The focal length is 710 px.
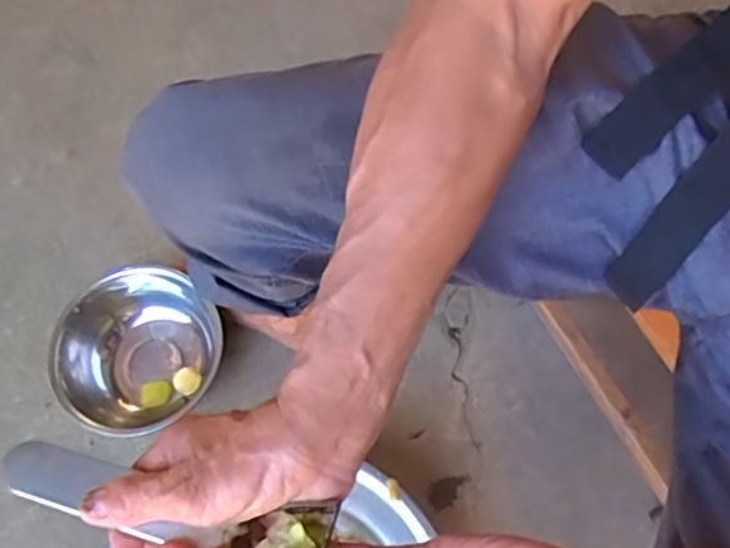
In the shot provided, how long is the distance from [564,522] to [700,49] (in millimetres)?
549

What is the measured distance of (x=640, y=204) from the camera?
0.426 m

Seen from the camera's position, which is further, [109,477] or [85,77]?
[85,77]

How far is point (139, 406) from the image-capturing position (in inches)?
32.76

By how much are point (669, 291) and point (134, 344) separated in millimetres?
631

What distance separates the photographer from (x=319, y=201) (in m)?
0.405

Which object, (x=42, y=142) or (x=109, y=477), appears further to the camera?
(x=42, y=142)

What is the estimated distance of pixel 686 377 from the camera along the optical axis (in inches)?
17.68

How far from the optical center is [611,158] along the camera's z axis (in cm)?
40.1

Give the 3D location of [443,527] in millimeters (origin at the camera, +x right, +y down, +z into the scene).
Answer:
(86, 276, 769)

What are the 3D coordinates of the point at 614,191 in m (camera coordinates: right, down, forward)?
(0.153, -0.051, 0.429)

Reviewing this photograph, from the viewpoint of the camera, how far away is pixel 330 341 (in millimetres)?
351

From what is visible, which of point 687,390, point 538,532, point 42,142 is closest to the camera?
point 687,390

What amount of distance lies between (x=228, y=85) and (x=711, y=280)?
0.968ft

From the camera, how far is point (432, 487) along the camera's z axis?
783 millimetres

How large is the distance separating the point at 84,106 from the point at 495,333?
64.0 cm

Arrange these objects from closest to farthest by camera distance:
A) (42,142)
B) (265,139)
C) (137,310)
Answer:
(265,139), (137,310), (42,142)

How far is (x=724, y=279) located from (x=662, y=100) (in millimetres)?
107

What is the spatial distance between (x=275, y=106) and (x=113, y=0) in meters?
0.790

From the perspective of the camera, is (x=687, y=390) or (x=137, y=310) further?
(x=137, y=310)

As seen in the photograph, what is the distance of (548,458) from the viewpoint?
0.797 meters

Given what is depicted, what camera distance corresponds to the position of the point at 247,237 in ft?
1.388

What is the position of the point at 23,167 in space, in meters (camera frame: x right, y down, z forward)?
(-0.455, -0.142, 0.959)
